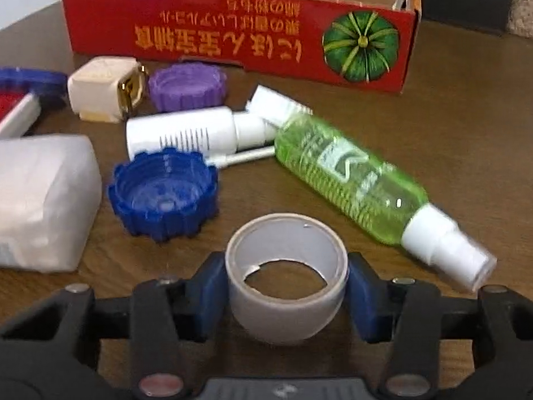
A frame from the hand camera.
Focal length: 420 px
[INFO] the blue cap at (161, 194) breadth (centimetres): 5.1
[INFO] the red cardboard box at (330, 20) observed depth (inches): 11.8
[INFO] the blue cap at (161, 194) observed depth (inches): 7.8
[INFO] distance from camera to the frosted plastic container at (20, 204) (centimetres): 14.9
